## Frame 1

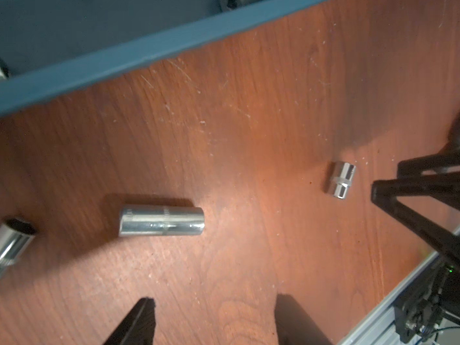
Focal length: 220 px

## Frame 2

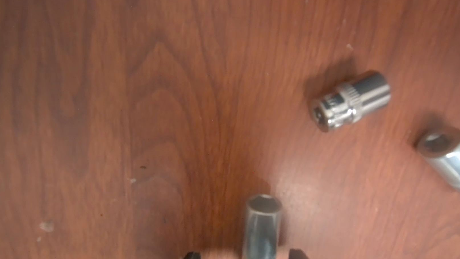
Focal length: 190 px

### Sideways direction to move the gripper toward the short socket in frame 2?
right

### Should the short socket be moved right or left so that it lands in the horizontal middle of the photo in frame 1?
right

